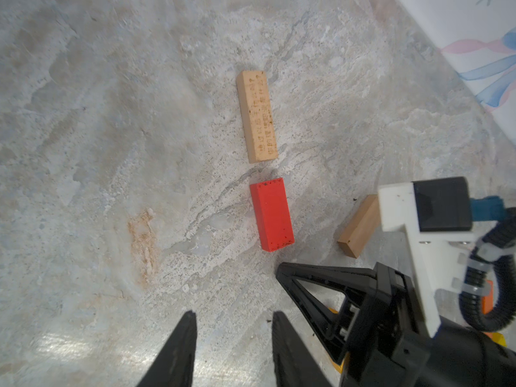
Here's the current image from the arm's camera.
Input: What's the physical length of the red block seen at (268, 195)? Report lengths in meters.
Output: 0.058 m
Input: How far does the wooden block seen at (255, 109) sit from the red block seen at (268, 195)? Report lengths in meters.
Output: 0.072 m
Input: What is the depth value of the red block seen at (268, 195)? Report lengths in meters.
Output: 0.193 m
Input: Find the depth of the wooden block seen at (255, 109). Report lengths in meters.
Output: 0.190 m
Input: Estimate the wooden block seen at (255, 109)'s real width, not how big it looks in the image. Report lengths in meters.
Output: 0.027 m
